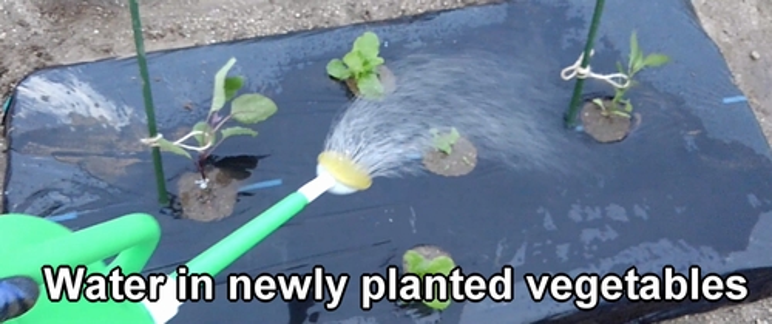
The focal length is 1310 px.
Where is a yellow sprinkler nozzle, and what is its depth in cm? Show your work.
Position in the image: (345, 170)
Opposite edges: (320, 155), (369, 187)
Size in the image = √((369 − 320)² + (187 − 155)²) = 59 px
Physical size ≈ 8.9 cm
Distance from the camera = focal length × physical size ÷ size in the image = 1310 × 8.9 ÷ 59 = 197.6 cm
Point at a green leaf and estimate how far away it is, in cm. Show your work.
Position in the image: (221, 87)
Opposite edges: (213, 111), (232, 57)
Size in the image = √((232 − 213)² + (111 − 57)²) = 57 px
Physical size ≈ 8.5 cm
Distance from the camera = focal length × physical size ÷ size in the image = 1310 × 8.5 ÷ 57 = 195.4 cm
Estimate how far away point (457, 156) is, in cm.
209.2
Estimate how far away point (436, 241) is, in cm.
200.2
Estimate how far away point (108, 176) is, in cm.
202.6
